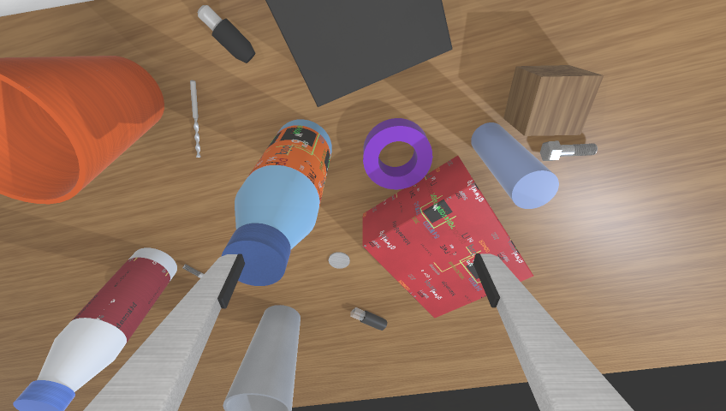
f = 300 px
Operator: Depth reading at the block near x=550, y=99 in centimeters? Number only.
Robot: 20
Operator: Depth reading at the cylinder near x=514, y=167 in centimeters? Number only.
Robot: 19
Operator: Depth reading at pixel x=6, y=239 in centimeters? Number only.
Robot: 32
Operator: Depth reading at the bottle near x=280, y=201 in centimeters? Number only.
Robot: 16
